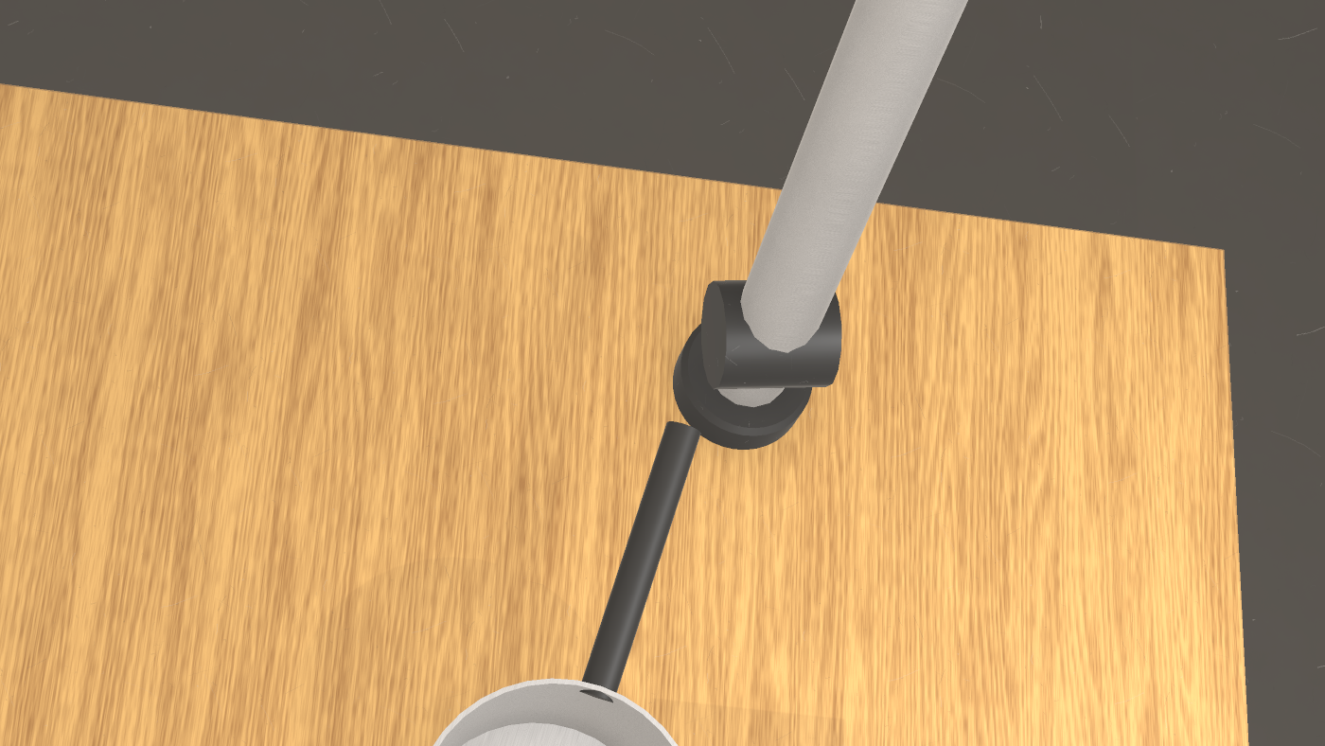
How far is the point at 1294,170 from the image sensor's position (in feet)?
8.271

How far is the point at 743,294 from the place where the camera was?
138.6 cm

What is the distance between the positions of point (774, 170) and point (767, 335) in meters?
1.031

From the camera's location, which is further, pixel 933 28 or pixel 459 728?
pixel 459 728

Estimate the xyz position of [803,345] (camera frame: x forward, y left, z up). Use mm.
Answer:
(1396, -88, 17)

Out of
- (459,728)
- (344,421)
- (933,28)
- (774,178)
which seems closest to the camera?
(933,28)

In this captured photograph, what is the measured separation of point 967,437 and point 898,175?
92.5cm

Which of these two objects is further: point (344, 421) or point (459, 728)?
point (344, 421)

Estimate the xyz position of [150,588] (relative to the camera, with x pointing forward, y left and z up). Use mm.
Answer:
(1388, 317, -133)

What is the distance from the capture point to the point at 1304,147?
253.6 centimetres

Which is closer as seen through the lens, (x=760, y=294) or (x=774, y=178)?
(x=760, y=294)

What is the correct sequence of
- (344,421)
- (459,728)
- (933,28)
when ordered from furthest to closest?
1. (344,421)
2. (459,728)
3. (933,28)

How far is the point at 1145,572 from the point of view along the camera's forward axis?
1.521 meters

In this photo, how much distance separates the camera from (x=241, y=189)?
1.499 metres

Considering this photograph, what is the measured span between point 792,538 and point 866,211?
291 mm

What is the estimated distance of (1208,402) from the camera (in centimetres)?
157.9

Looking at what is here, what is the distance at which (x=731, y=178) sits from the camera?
238.0 centimetres

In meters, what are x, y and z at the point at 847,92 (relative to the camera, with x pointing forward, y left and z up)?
(1.181, -0.097, 0.148)

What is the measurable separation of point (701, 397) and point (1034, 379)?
25.1 centimetres

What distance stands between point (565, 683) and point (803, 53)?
127.3 cm

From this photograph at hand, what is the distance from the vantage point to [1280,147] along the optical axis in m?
2.530

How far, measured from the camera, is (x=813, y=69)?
2449 millimetres

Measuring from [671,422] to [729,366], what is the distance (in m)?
0.057
